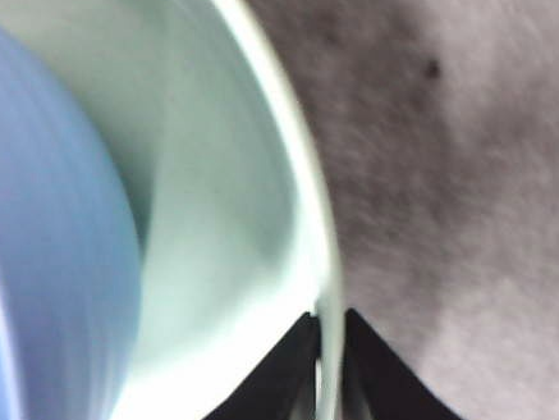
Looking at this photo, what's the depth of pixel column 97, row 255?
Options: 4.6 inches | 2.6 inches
4.6 inches
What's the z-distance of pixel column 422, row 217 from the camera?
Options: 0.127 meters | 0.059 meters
0.127 meters
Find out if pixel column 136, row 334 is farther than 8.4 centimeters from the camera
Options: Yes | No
Yes
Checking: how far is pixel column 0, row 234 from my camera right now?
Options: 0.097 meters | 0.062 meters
0.097 meters
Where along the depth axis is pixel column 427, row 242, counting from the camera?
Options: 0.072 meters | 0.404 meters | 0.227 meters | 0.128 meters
0.128 meters
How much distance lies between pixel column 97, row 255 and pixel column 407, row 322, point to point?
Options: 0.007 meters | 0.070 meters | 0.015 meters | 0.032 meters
0.070 meters
